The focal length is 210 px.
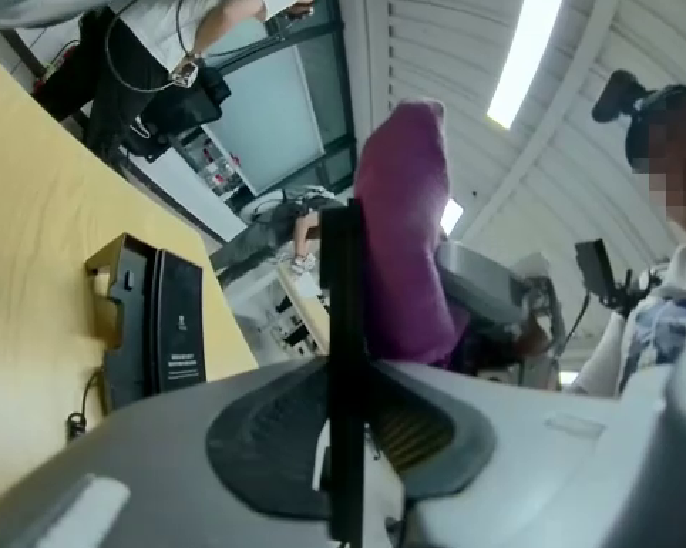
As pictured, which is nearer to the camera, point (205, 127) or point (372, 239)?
point (372, 239)

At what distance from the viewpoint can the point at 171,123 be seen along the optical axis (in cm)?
105.3

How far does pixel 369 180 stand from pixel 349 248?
35 mm

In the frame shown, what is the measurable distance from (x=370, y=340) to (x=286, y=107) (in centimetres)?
270.7

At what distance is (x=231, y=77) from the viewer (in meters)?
1.36

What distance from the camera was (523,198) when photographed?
5.015ft

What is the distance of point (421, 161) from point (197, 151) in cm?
258.1

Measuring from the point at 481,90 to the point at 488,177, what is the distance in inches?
31.71

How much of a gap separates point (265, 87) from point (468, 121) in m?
1.99

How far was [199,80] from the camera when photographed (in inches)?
39.72

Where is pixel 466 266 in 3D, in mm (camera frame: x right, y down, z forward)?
(67, -3, 108)

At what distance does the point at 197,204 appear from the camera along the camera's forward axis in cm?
202.2

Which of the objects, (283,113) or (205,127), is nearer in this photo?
(205,127)

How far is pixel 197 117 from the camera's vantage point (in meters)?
1.13

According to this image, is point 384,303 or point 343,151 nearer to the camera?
point 384,303

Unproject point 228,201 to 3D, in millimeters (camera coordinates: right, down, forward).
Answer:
(-1506, -938, 2516)

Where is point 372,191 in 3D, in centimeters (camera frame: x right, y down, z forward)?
(1.4, -3.9, 9.8)

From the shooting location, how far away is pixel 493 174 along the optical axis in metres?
1.66

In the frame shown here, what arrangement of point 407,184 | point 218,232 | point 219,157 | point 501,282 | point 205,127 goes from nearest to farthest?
point 407,184 < point 501,282 < point 205,127 < point 219,157 < point 218,232

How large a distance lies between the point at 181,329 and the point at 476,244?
117.03 inches

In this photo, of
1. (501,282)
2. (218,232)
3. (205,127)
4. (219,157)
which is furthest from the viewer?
(218,232)

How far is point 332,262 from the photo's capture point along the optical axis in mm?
105

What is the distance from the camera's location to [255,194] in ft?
8.75
